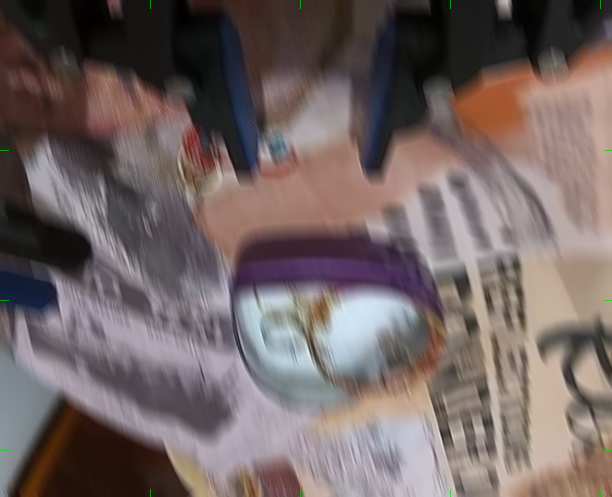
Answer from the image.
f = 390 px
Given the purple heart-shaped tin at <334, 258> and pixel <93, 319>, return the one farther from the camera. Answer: pixel <93, 319>
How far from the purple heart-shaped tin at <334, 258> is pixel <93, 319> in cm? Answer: 15 centimetres
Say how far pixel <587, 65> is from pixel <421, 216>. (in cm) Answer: 10 centimetres
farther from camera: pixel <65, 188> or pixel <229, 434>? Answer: pixel <229, 434>
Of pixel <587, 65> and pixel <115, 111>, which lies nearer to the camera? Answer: pixel <587, 65>
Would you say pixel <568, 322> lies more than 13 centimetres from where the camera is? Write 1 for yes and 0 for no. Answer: 1
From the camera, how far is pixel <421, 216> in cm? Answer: 17 centimetres
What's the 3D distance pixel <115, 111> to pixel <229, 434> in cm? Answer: 25 centimetres
